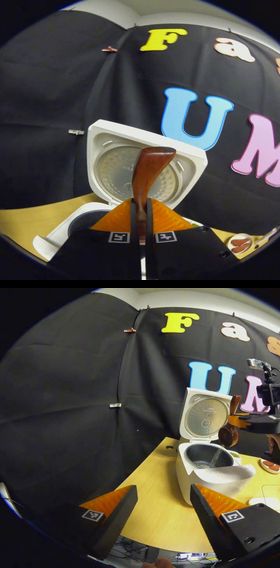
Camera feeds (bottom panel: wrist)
**Question:** How far does the dark inner pot at column 203, row 456 lie from the point of view of this shot?
**Answer:** roughly 50.4 cm

**Question:** Let me check the distance from the dark inner pot at column 203, row 456 to the wooden table at column 162, row 517.
**Answer:** roughly 35.8 cm

**Question:** In terms of distance from the camera, does the wooden table at column 162, row 517 exceed the spot at pixel column 69, row 451? (yes/no)
**Answer:** no

**Question:** Could you tell me how far apart the white rice cooker at column 203, row 474 and the spot at pixel column 117, row 399 really are?
**Answer:** roughly 84.8 cm

